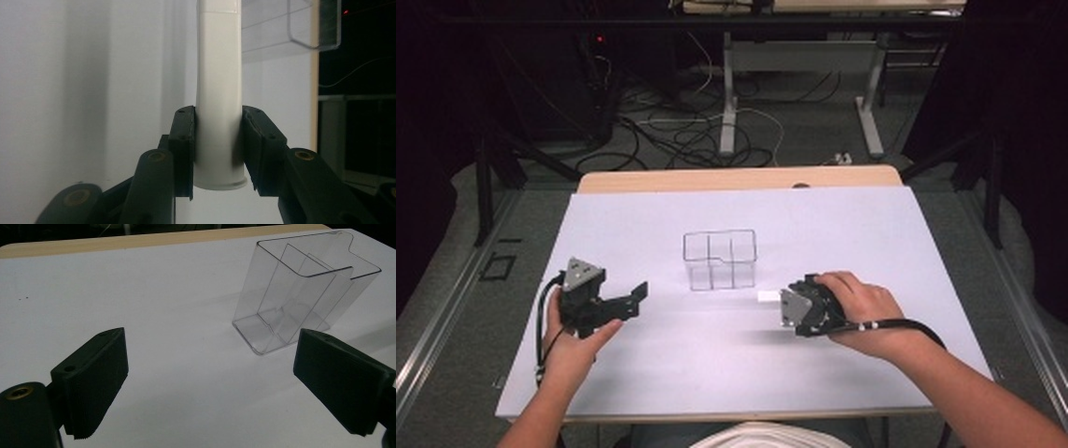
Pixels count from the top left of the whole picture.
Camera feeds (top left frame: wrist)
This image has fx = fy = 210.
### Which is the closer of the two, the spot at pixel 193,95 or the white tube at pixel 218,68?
the white tube at pixel 218,68

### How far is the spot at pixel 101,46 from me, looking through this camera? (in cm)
14.3 cm

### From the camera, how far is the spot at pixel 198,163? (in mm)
90 mm

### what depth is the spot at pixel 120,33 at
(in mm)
152 mm

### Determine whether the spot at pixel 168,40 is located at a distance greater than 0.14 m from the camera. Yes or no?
yes

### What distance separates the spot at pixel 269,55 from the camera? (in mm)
193 mm

